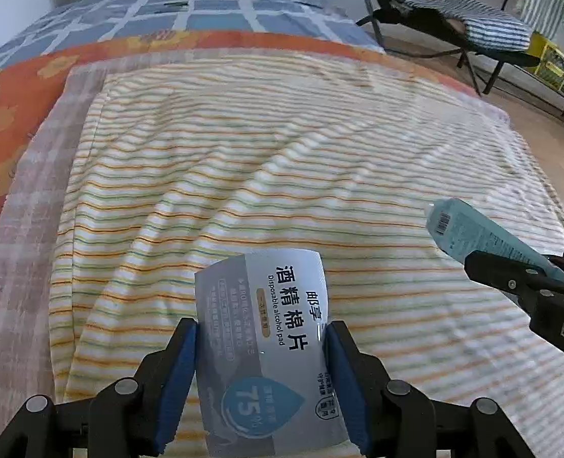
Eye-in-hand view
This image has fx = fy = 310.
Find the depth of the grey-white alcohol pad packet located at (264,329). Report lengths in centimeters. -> Depth: 10.3 centimeters.
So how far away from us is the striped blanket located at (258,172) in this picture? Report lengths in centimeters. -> Its depth is about 21.2 centimeters.
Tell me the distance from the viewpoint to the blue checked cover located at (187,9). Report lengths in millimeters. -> Looks like 567 millimeters.
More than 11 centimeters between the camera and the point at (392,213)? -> Yes.
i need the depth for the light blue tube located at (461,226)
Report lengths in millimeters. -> Close to 168 millimeters.
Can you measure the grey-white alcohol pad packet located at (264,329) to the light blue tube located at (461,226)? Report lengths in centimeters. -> It comes to 13.7 centimeters.
